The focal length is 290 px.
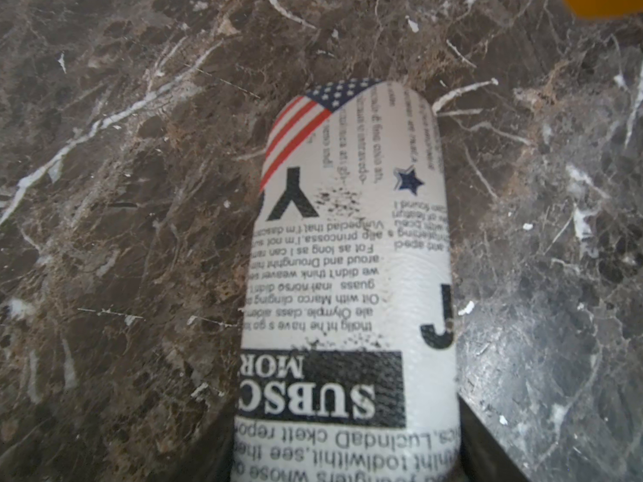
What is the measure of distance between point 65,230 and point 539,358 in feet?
0.852

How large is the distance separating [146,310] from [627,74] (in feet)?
1.058

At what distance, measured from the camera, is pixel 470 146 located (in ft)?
0.554

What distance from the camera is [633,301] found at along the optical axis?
13.8 centimetres

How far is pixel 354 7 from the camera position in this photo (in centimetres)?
20.5

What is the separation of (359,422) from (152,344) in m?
0.127

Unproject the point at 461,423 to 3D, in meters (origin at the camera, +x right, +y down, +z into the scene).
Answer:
(0.037, 0.045, 0.073)

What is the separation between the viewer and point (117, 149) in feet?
0.609

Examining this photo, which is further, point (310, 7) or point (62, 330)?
point (310, 7)

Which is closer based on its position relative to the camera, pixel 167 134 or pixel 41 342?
pixel 41 342

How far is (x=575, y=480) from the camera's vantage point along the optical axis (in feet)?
0.395

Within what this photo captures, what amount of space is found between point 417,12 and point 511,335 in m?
0.207

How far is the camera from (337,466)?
0.210 ft

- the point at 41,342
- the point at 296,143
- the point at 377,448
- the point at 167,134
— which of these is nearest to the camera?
the point at 377,448

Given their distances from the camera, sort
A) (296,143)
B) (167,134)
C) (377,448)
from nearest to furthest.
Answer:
(377,448) < (296,143) < (167,134)

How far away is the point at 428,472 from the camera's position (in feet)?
0.208

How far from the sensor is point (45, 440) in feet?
0.472

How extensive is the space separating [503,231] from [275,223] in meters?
0.133

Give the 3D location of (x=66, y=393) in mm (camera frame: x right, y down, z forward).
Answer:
(-122, 69, 149)

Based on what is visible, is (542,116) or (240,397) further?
(542,116)

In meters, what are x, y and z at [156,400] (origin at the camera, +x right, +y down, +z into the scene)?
(-0.078, 0.071, 0.144)

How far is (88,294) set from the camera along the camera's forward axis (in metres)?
0.162

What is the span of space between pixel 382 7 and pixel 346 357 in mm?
230
